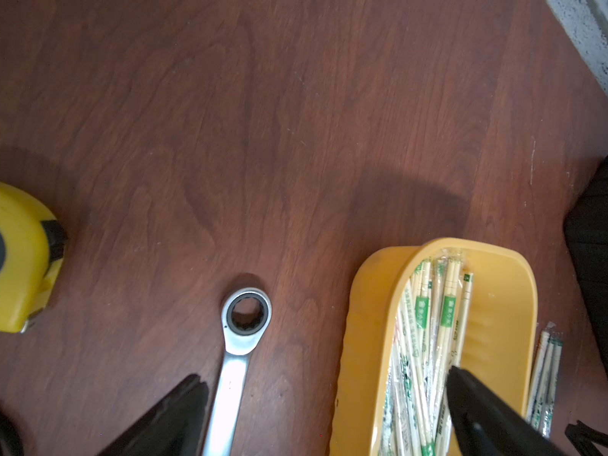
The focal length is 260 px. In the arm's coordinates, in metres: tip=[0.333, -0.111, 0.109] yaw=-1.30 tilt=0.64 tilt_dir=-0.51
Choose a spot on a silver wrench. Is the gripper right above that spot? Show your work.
Silver wrench: at (240, 338)
Where the gripper would land: (273, 308)
Gap right in the image ≈ -0.020 m
Gap up in the image ≈ -0.014 m
Image right, in the arm's axes = (cos(yaw), sin(yaw)) = (cos(-1.30), sin(-1.30)) = (0.267, -0.964)
Image up, in the arm's axes = (-sin(yaw), cos(yaw)) = (0.964, 0.267)
Move = gap right × image right + gap up × image up = -0.020 × (0.267, -0.964) + (-0.014) × (0.964, 0.267) = (-0.019, 0.016) m
New position = tip + move = (0.333, -0.111) + (-0.019, 0.016) = (0.314, -0.095) m
Distance to move = √((-0.019)² + 0.016²) = 0.025 m
Lined up (within 0.02 m)? 0.025 ≥ 0.02, so no
